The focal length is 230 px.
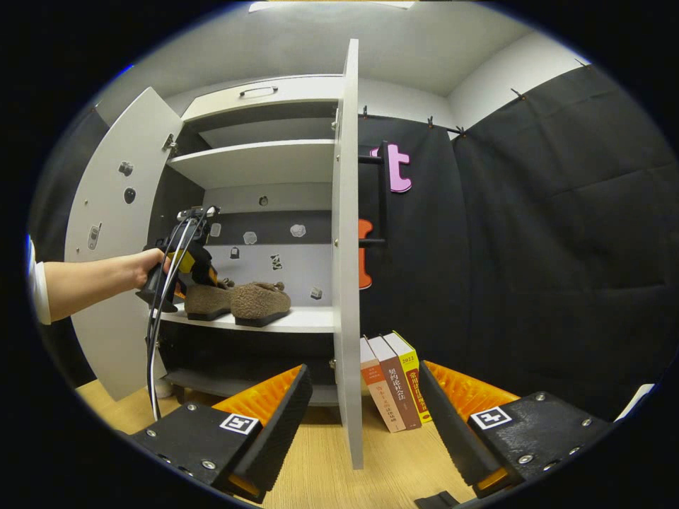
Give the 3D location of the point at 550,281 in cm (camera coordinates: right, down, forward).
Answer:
(73.1, 10.3, 52.8)

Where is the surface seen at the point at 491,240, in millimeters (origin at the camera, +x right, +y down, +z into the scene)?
(662, -77, 828)

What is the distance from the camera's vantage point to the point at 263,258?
770 mm

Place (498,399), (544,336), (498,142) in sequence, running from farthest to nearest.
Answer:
1. (498,142)
2. (544,336)
3. (498,399)

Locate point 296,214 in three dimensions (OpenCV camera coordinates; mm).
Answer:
(-153, -161, 785)

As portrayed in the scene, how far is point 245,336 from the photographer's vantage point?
70.1cm

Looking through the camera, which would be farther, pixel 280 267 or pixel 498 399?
pixel 280 267

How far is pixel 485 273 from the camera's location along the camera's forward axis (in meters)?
0.853

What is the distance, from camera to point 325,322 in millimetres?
485

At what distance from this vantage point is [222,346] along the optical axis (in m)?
0.691

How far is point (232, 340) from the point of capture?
697 millimetres

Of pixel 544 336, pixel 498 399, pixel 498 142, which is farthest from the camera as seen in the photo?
pixel 498 142

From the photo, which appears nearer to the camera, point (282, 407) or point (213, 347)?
point (282, 407)

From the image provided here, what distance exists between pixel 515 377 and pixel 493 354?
0.172 metres

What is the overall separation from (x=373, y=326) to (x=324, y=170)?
679 millimetres

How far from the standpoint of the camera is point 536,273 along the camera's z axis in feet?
1.952

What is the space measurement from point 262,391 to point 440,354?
39.45 inches

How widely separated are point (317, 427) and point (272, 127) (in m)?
1.034

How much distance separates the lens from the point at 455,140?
101.4 centimetres

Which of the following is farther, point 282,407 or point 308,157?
point 308,157

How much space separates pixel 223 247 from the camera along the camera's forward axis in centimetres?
76.0

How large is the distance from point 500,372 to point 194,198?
1.438 metres

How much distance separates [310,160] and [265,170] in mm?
155
